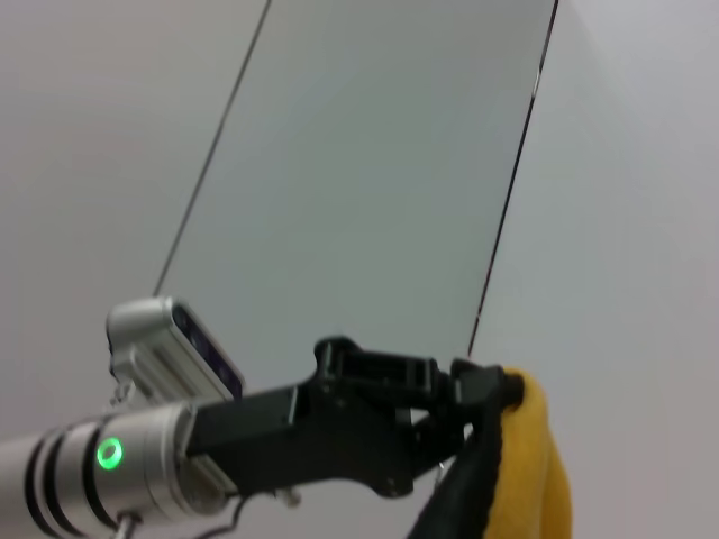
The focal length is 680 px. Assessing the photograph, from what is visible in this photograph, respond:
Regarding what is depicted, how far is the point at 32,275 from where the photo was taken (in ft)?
2.508

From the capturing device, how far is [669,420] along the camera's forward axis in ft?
2.097

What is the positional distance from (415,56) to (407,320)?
1.210 ft

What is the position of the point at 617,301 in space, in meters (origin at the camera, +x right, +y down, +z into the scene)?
(0.269, 0.033, 0.737)

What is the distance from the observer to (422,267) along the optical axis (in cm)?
89.9

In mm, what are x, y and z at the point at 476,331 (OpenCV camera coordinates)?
(147, 81, 909)

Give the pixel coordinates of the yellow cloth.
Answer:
[528, 460]

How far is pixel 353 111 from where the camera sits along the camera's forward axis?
907 mm

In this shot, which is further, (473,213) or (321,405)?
(473,213)

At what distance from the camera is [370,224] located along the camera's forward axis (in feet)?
2.909

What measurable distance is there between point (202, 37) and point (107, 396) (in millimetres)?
456

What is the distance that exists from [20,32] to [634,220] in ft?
2.448

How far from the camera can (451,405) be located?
362mm

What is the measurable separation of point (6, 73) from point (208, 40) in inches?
9.39

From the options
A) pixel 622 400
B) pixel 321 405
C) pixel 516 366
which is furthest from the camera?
pixel 516 366

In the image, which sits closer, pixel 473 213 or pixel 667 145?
pixel 667 145

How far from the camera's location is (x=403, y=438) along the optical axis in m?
0.365

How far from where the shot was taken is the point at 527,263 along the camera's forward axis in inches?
34.58
